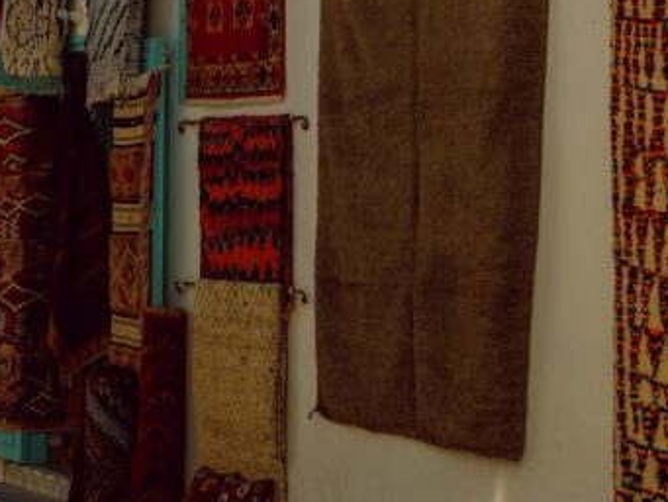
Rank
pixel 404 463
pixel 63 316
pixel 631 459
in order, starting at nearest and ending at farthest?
pixel 631 459 → pixel 404 463 → pixel 63 316

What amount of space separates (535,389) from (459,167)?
0.78 meters

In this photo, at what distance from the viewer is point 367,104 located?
8.48 m

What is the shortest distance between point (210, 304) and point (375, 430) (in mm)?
1292

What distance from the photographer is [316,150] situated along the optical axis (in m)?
8.91

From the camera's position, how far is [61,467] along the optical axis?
11.3m

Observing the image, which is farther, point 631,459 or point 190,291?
point 190,291

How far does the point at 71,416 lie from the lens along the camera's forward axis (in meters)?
11.2

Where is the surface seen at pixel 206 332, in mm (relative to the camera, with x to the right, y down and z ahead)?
(-501, 320, 9612)

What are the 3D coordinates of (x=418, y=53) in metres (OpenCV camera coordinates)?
(0.28, -0.66, 8.21)

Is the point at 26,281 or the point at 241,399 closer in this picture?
the point at 241,399

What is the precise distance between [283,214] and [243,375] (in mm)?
669

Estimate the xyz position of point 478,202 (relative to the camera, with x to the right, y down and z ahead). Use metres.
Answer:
(0.46, -0.15, 7.86)

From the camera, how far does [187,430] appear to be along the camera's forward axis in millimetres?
9810

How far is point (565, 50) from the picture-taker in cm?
756

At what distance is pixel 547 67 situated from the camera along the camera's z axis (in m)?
7.63

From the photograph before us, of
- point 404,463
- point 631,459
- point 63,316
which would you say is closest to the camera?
point 631,459

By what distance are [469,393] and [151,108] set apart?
2.59m

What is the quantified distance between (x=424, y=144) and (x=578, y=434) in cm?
121

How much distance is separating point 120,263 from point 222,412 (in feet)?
3.47

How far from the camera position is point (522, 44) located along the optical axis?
7.66 m

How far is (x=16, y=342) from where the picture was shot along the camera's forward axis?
11065mm

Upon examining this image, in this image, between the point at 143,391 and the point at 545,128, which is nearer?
the point at 545,128
